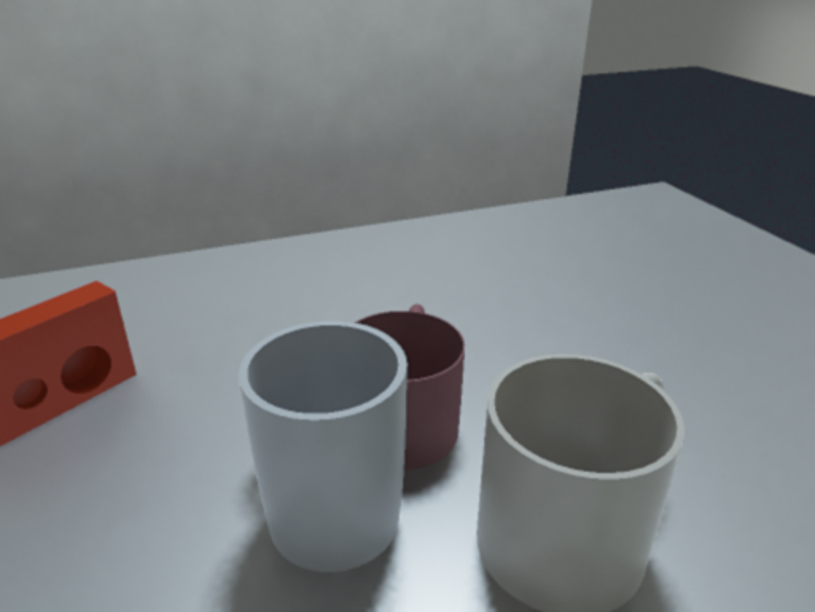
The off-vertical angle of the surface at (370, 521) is 3°.
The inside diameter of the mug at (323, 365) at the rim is 2.7 inches.
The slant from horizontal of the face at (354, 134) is 90°.
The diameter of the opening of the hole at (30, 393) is 0.8 inches.
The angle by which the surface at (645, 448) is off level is 90°.
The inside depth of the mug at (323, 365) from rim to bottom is 3.6 inches.
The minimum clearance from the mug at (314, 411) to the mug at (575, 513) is 1.5 inches.
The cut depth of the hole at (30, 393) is 0.3 inches.
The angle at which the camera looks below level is 31°.
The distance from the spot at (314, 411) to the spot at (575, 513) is 5.9 inches.
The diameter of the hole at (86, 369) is 1.3 inches.
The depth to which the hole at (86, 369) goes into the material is 0.7 inches.
